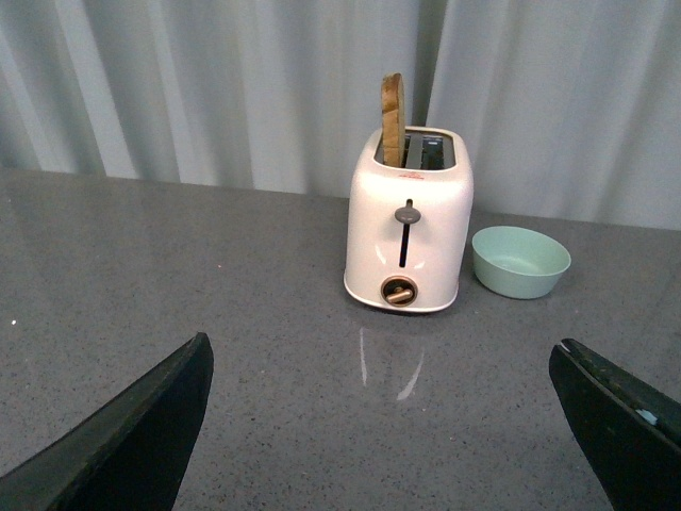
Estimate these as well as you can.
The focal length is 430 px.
Query: Depth of the toaster at (410,228) from the viewer in metres? Number only.
Result: 0.412
Query: Guess how far the spot at (106,242) is from the lens. [metres] Number only.
Result: 0.621
Query: The spot at (93,146) is how far from the toaster at (410,228) in metres? Number only.
Result: 0.710
Query: Quick one: depth of the spot at (591,434) in metres? Number only.
Result: 0.087
Query: Depth estimate for the spot at (119,406), please. [metres] Number only.
Result: 0.073
Query: Which one is closer to the lens, the spot at (93,146) or the spot at (451,193), in this image?
Result: spot at (451,193)
Query: The spot at (225,369) and the spot at (490,233): which is further from the camera?
Result: spot at (490,233)
